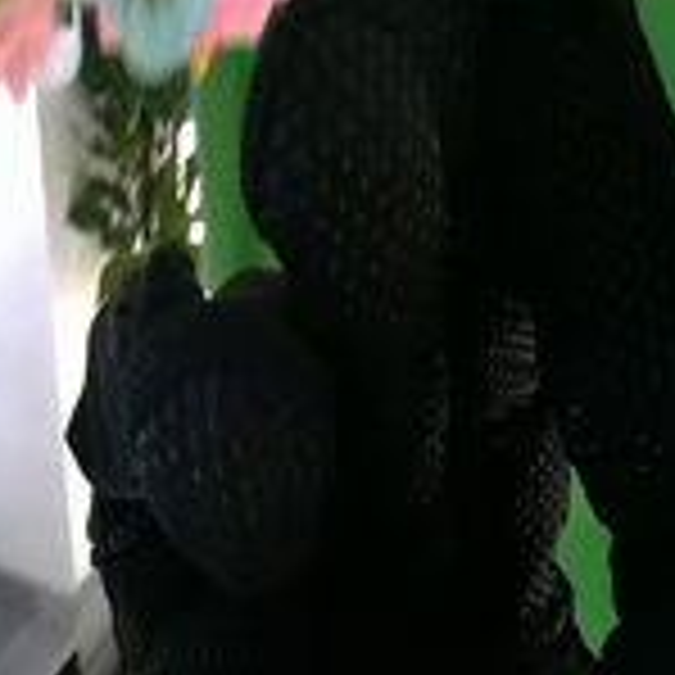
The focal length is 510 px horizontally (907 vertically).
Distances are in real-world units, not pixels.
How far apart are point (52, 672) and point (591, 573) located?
276.2 centimetres

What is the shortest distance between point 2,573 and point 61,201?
1334 mm

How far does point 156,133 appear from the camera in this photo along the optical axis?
9.367 ft

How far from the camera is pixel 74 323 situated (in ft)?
9.041

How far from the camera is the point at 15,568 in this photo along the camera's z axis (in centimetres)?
296.0

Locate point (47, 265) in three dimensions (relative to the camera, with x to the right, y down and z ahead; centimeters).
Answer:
(-147.4, -20.8, 259.3)

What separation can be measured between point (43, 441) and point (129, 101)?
3.741 feet

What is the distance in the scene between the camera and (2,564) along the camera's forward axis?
2978mm

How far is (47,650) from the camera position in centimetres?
283.8

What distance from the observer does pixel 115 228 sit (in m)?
2.812

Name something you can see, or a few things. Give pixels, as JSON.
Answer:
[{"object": "pink flower", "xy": [11, 20]}]

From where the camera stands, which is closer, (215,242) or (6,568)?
(215,242)

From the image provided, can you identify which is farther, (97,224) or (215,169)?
(97,224)

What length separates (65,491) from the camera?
110.25 inches

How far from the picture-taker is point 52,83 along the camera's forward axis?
2417 mm

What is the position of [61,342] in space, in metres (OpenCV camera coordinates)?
(-1.463, 0.012, 2.706)

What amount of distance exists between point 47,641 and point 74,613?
0.508ft
